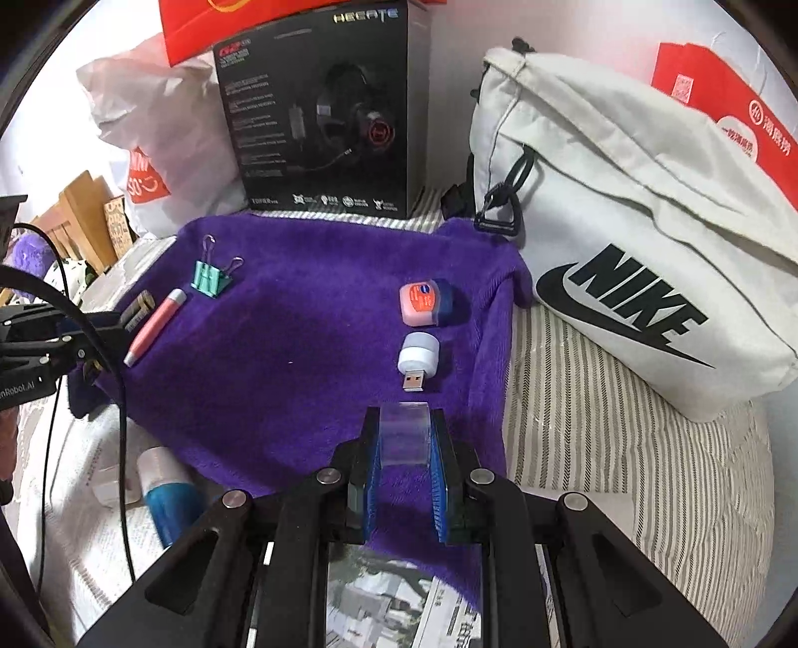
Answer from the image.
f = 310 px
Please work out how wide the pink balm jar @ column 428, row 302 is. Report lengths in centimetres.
3.6
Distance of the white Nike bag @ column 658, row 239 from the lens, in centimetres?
12.9
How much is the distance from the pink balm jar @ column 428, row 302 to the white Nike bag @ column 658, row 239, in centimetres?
15.9
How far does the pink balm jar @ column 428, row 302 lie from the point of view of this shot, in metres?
0.205
